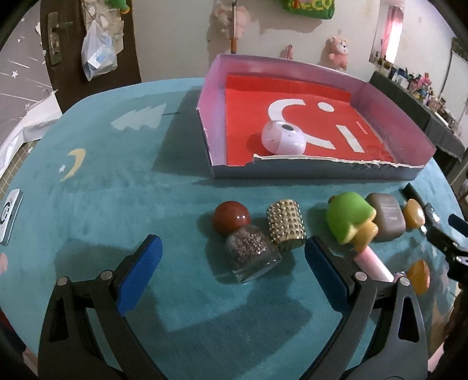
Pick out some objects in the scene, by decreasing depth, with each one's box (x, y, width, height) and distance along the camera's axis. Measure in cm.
- white round toy: [261, 121, 45, 34], 15.7 cm
- pink cardboard box: [197, 55, 239, 125], 15.2 cm
- brown ball: [213, 201, 38, 35], 11.4 cm
- gold studded cylinder: [267, 199, 39, 52], 11.1 cm
- green toy: [326, 192, 52, 60], 10.9 cm
- clear glitter jar: [226, 225, 56, 58], 9.7 cm

